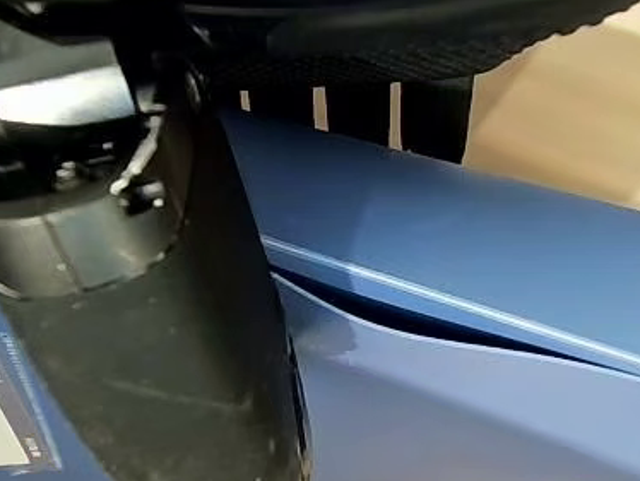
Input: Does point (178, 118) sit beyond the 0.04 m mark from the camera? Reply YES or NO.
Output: YES
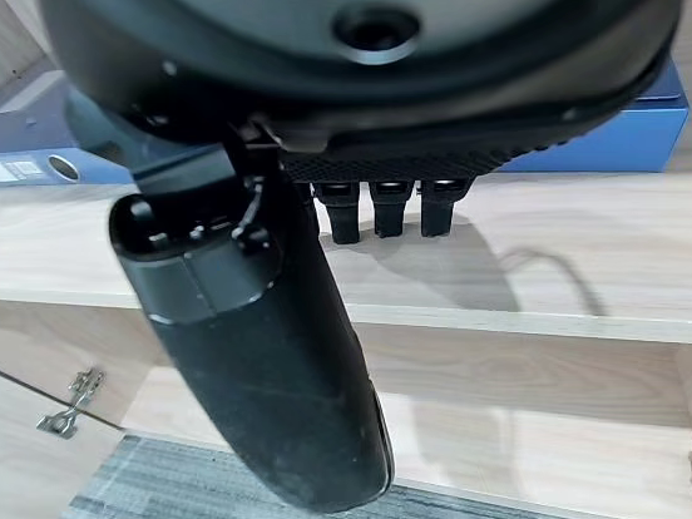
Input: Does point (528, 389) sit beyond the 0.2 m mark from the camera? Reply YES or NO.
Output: YES
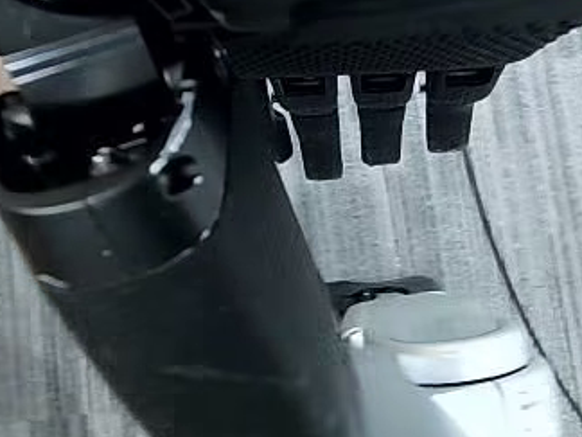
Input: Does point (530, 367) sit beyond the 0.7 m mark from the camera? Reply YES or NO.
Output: NO
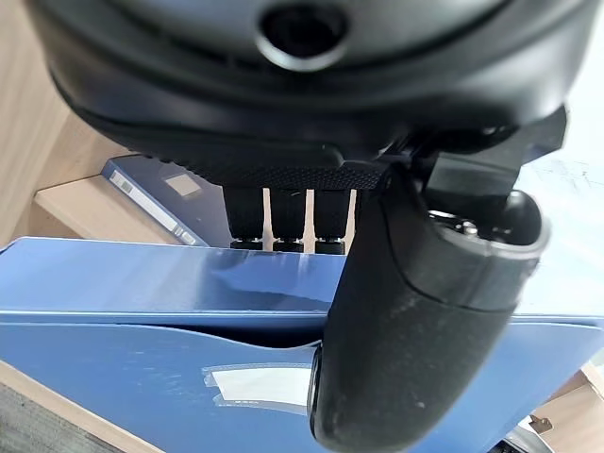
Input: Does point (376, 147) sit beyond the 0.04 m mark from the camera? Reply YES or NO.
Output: YES
